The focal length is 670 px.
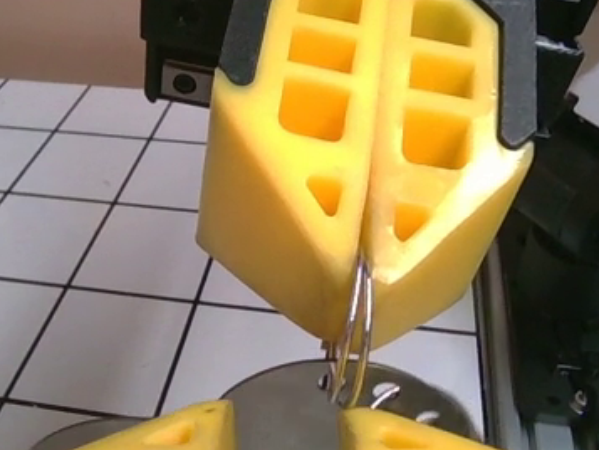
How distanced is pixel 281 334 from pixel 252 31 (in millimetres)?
372

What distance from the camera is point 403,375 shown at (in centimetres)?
43.3

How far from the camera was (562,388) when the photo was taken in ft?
1.376

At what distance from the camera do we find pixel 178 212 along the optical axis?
0.560 meters

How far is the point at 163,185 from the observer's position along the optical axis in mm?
588

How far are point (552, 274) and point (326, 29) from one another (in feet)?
1.163

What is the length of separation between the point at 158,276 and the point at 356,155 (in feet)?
1.394

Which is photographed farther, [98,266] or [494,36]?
[98,266]

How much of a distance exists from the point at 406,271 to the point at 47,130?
0.632 meters

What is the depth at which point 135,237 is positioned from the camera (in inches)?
21.07

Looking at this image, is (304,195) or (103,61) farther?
(103,61)

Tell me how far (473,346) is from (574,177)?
14.0 cm

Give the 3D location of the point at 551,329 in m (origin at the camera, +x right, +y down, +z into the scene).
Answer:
(0.165, 0.068, 0.443)

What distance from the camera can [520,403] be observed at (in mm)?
413

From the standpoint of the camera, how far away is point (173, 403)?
41.9cm

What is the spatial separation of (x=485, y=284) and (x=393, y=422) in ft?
1.399

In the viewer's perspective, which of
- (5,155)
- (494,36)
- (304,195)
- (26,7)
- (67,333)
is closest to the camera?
(304,195)

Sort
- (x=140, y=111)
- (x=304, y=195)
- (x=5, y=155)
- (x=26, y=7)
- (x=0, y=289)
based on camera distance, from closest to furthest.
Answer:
(x=304, y=195) → (x=0, y=289) → (x=5, y=155) → (x=140, y=111) → (x=26, y=7)

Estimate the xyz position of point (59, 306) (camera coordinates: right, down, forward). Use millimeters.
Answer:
(-174, 59, 478)

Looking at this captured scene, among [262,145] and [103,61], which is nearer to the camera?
[262,145]

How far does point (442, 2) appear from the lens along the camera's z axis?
0.115 m

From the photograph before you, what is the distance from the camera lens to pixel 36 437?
400 mm

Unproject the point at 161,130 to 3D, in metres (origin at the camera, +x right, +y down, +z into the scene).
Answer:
(-0.137, -0.095, 0.655)
